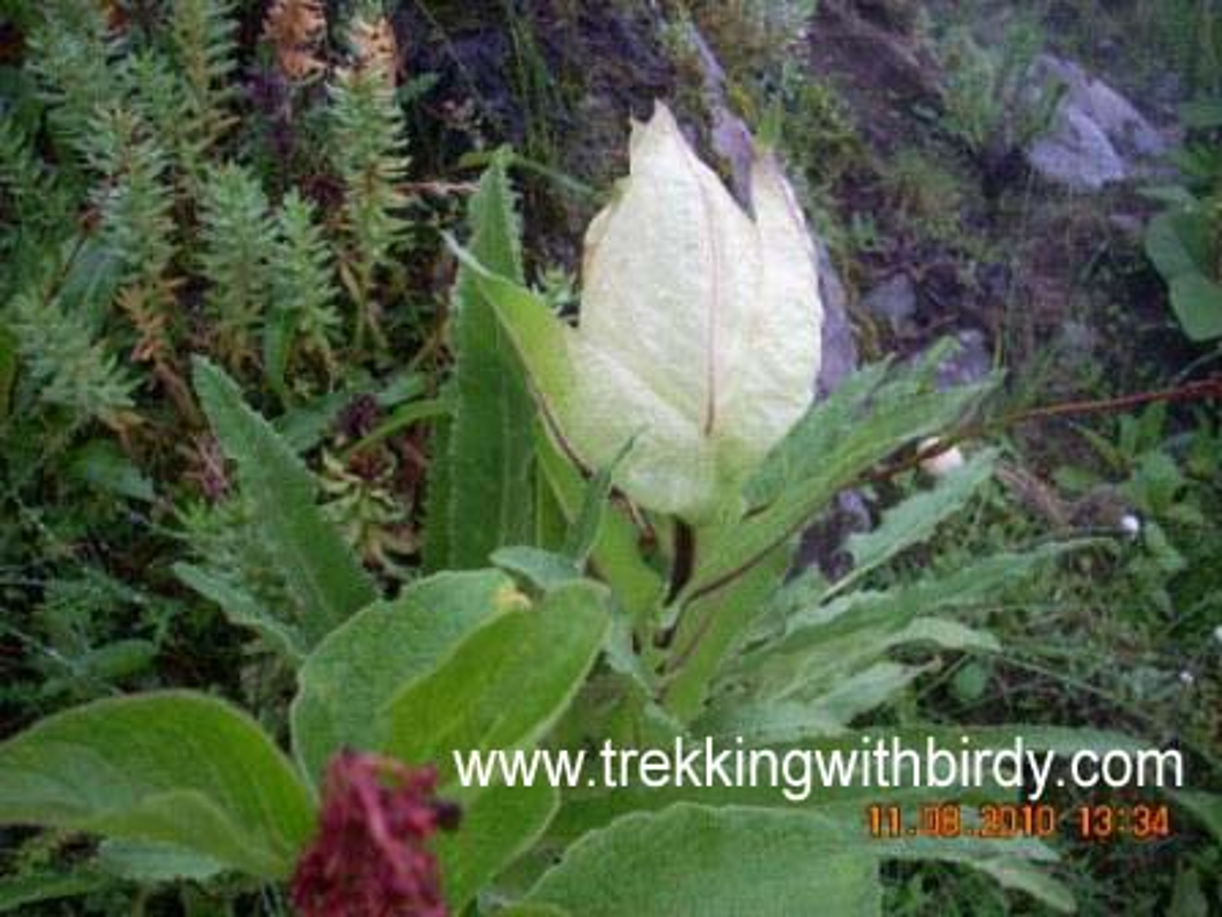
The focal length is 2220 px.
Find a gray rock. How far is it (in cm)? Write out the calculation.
Pixel: (1092, 132)
Edge pixels: (1037, 64), (1127, 178)
Apparent span = sqrt((1127 - 1037)**2 + (178 - 64)**2) = 145 px
Actual span ~ 13.8 cm
Depth = focal length * actual span / apparent span = 2220 * 13.8 / 145 = 211.3 cm
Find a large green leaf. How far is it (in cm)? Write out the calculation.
Pixel: (489, 397)
Edge pixels: (484, 566), (500, 156)
Apparent span = sqrt((500 - 484)**2 + (566 - 156)**2) = 410 px
Actual span ~ 17.9 cm
Depth = focal length * actual span / apparent span = 2220 * 17.9 / 410 = 96.9 cm
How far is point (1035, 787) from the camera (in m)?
1.341
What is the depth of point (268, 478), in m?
0.950
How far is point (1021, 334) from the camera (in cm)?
176.9
